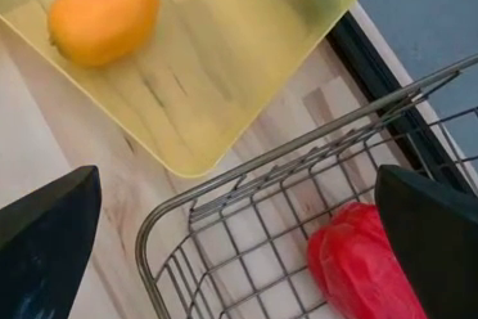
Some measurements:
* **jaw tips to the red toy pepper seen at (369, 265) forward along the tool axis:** 3.9 in
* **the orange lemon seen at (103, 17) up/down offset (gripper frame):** up 0.8 in
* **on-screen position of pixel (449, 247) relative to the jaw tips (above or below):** below
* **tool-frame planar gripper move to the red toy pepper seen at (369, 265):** right 3.4 in, down 4.3 in
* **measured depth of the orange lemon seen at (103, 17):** 10.9 in
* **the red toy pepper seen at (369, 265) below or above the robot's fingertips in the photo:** below
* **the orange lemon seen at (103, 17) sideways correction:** left 3.0 in
